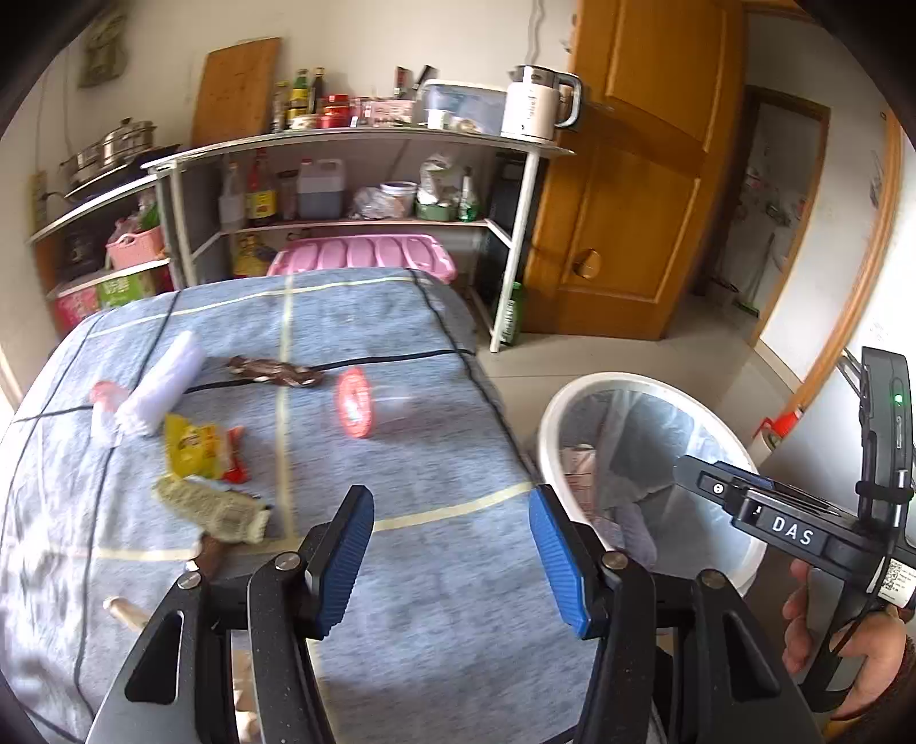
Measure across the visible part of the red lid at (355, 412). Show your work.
Actual size ≈ 4.7 cm
Endpoints: (351, 369), (358, 438)
Size in pixels = √((358 − 351)² + (438 − 369)²) = 69 px
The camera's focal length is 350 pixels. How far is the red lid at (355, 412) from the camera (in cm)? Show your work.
Depth = focal length × actual size ÷ size in pixels = 350 × 4.7 ÷ 69 = 23.8 cm
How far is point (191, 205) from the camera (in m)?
0.713
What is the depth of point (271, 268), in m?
0.871
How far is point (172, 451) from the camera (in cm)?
16.6
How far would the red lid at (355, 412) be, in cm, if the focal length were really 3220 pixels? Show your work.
Depth = focal length × actual size ÷ size in pixels = 3220 × 4.7 ÷ 69 = 219.3 cm
